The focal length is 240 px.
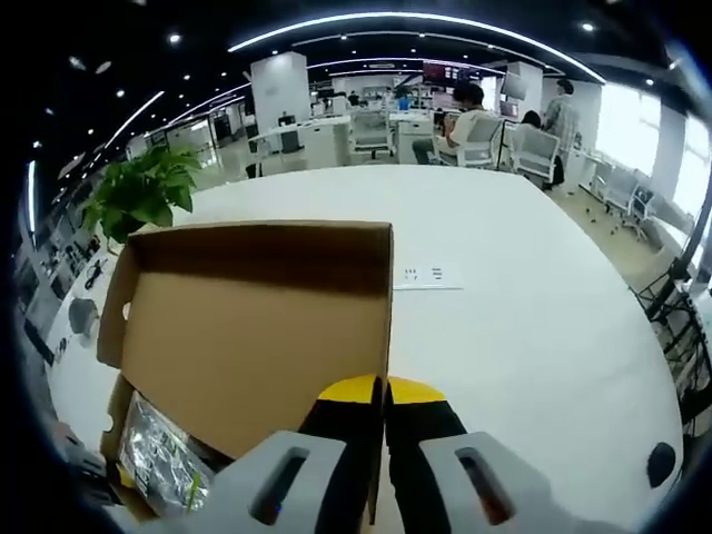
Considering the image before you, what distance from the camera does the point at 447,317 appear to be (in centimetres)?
29.2

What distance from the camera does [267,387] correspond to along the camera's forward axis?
12.8 cm

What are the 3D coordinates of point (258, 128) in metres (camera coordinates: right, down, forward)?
(-2.559, -3.175, 3.998)

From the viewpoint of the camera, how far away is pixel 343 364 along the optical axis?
0.137 meters

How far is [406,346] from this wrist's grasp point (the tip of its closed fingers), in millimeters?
143

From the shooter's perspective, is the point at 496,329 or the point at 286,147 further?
the point at 286,147

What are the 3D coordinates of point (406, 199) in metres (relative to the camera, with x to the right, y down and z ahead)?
(0.079, -0.178, 0.555)

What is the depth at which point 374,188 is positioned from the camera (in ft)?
2.024

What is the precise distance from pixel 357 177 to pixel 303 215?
263 mm

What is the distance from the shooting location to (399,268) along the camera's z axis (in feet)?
1.202

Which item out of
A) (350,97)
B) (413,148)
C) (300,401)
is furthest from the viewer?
(350,97)

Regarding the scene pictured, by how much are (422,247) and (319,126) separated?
2703mm

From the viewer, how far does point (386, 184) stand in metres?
0.638

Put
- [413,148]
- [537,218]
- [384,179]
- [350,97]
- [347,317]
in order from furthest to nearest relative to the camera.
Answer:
[350,97], [413,148], [384,179], [537,218], [347,317]

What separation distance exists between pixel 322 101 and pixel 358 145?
3.031 metres

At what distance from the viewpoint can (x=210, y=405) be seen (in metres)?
0.118

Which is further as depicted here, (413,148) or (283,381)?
(413,148)

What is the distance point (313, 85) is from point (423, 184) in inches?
214.46

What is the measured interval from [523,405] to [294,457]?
0.252 metres

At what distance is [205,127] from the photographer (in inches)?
134.31

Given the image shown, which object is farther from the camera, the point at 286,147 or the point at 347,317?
the point at 286,147

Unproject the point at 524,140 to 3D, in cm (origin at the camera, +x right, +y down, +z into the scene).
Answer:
(156.2, -137.1, 179.0)

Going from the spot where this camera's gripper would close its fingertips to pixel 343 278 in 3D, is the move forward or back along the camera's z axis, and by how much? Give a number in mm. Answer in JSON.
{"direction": "forward", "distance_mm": 41}

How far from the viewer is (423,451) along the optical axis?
5.4cm

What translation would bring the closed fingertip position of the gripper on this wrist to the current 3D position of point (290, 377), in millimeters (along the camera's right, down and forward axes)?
(-65, 12, 5)

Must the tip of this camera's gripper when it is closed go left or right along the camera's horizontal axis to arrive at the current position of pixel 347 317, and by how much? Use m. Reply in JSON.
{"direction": "left", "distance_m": 0.029}

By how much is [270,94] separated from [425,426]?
5.623m
